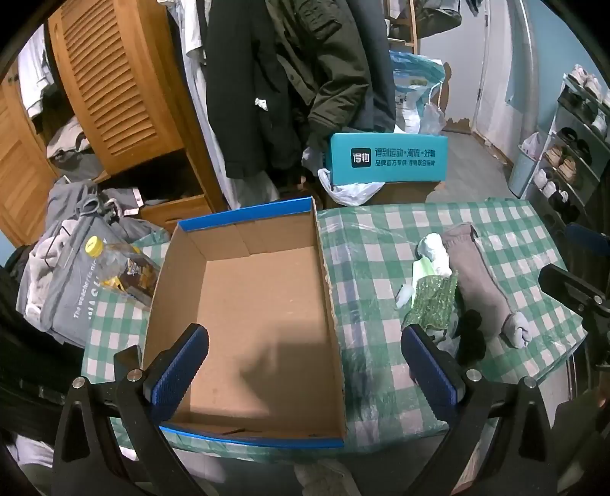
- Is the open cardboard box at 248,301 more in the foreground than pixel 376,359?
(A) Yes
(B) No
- (B) No
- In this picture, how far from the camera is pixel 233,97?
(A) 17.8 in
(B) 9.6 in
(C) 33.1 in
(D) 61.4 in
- (A) 17.8 in
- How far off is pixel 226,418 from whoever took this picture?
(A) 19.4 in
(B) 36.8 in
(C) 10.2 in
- (C) 10.2 in
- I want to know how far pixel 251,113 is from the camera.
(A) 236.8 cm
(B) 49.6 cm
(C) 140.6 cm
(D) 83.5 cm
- (B) 49.6 cm
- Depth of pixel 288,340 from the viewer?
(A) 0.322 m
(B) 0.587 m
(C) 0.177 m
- (A) 0.322 m
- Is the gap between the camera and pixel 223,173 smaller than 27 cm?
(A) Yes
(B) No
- (B) No
